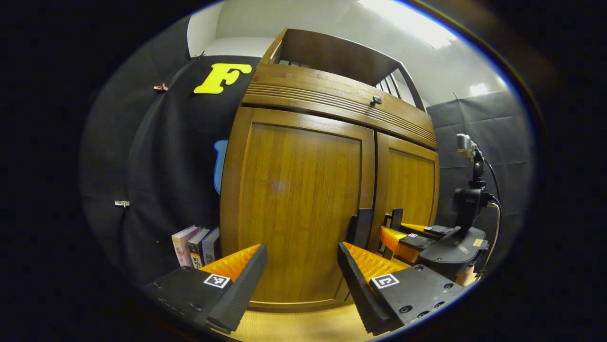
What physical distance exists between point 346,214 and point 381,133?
21.2cm

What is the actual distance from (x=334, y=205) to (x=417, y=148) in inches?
11.34

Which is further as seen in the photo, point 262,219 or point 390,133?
point 390,133

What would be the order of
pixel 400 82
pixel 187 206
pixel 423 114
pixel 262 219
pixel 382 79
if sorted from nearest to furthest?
pixel 262 219
pixel 423 114
pixel 187 206
pixel 382 79
pixel 400 82

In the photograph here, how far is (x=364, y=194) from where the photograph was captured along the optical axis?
276 mm

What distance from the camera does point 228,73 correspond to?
0.65 metres

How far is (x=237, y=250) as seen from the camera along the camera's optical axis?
0.21m

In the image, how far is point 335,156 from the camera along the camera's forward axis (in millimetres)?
274

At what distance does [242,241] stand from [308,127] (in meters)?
0.26

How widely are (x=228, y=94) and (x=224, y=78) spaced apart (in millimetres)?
163

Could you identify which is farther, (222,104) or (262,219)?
(222,104)

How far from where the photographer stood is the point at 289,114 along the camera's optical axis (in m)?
0.26

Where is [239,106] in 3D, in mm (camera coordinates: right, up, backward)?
(-119, 146, -249)

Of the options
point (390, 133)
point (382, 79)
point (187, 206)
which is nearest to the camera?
point (390, 133)

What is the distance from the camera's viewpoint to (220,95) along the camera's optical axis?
626 mm

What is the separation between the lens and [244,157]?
235 millimetres

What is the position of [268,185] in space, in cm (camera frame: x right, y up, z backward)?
(-5.4, -2.2, -24.5)

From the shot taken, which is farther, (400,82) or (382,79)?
(400,82)

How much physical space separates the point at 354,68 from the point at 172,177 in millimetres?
1105

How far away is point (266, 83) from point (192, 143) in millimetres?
548

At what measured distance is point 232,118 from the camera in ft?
2.12

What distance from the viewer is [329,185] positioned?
0.27 m

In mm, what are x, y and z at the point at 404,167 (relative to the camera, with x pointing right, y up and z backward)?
(246, 14, -303)
